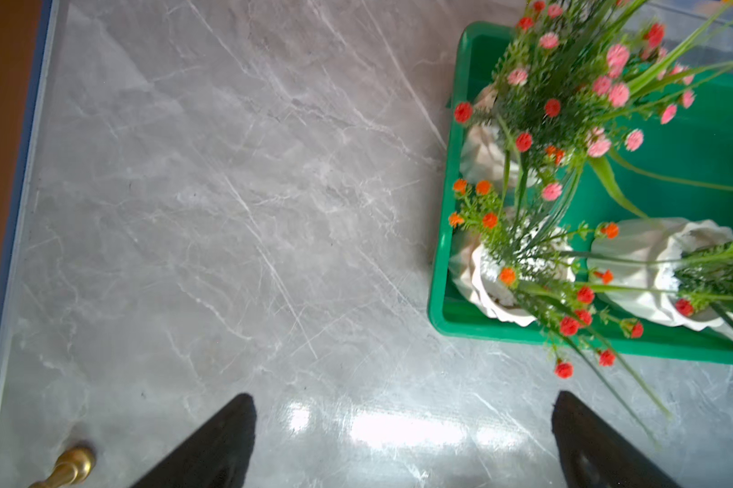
1. How much approach distance remains between the fingertips and the brass fitting seen at (56, 477)?
Approximately 80 mm.
2. Does reaching the brass fitting seen at (56, 477) mean moving the hand left or right?
Left.
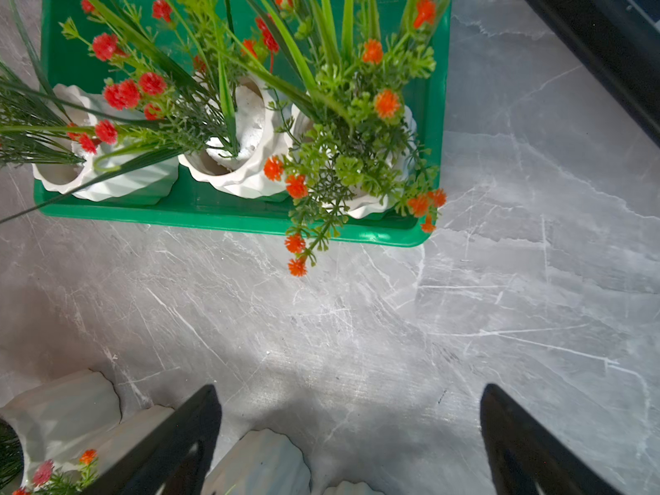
3. How much approach distance remains between the fingertips and the box seen at (228, 214)?
Approximately 142 mm.
4. Does reaching the box seen at (228, 214) mean moving the hand left or right?
Left.
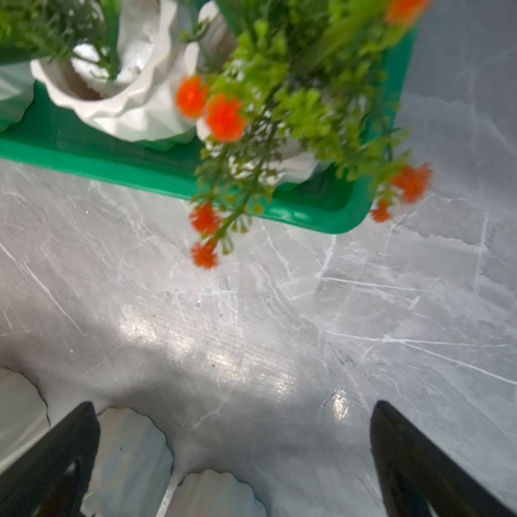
5. How much approach distance remains between the fingertips and the pot seen at (138, 107)?
Approximately 106 mm.
6. Does reaching the pot seen at (138, 107) mean moving the hand left or right?
Left.
